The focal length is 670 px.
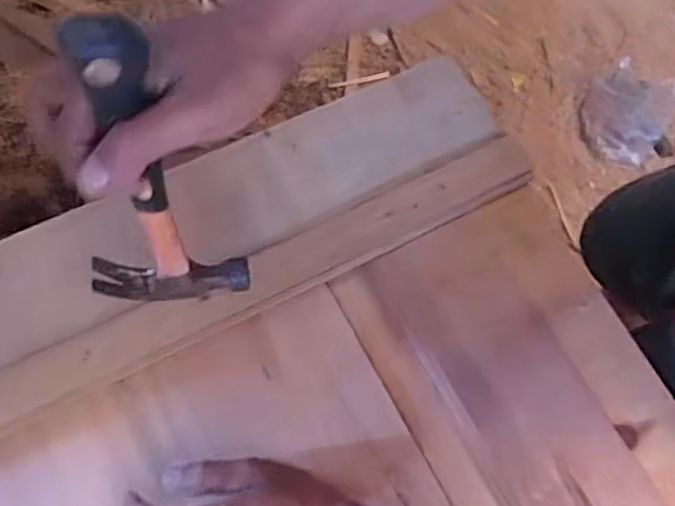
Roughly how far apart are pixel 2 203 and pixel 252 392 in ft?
1.971

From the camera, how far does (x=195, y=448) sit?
0.495 m

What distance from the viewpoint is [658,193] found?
0.881 m

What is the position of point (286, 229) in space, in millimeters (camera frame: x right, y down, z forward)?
(-43, -19, 545)

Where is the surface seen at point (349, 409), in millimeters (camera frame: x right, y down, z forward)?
(8, 122, 531)

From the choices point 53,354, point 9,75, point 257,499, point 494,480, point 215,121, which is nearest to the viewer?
point 215,121

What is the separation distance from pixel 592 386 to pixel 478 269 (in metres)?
0.126

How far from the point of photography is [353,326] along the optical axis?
55.0 cm

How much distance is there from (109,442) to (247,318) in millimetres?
138

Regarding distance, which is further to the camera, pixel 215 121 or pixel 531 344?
pixel 531 344

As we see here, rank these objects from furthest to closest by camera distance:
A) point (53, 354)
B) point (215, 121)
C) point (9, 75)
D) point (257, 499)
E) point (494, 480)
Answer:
point (9, 75), point (494, 480), point (53, 354), point (257, 499), point (215, 121)

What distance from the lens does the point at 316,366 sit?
0.533m

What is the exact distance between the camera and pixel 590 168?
1686mm

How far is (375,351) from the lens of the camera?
551mm

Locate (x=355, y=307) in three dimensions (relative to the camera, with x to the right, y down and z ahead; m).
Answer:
(0.013, 0.044, 0.555)

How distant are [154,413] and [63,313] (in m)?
0.101

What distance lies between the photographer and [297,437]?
51.3cm

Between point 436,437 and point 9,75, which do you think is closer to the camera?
point 436,437

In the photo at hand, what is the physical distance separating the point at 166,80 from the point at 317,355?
0.305 m

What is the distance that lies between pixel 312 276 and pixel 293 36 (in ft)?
0.872

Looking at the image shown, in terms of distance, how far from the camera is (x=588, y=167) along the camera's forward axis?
5.538ft

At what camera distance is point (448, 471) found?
1.723ft

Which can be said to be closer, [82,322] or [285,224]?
[82,322]
